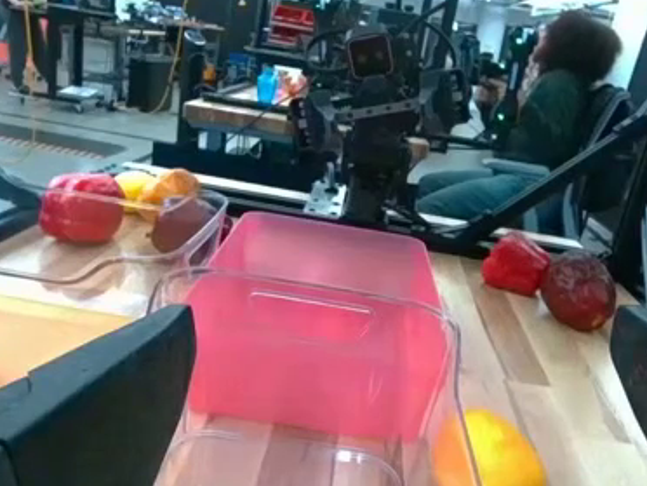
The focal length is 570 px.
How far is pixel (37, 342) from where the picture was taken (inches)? roughly 14.2 inches
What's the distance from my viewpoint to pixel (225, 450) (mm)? roughly 352 millimetres
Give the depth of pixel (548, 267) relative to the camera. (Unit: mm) roughly 621 millimetres
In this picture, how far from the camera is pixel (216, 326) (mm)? roughly 365 millimetres
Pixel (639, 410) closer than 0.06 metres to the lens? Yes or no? no
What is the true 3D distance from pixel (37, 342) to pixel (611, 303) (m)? roughly 0.534 metres
